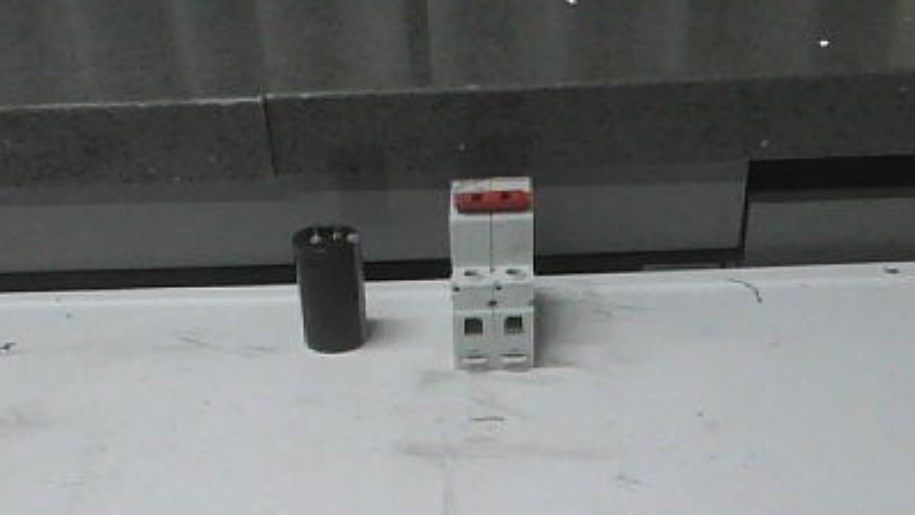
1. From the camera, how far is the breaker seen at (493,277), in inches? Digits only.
18.6
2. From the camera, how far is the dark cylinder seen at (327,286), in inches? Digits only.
19.8
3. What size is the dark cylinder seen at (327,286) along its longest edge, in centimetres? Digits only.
5.7
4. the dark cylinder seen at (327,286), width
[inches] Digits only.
1.1
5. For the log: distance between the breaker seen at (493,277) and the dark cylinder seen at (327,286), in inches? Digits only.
3.1
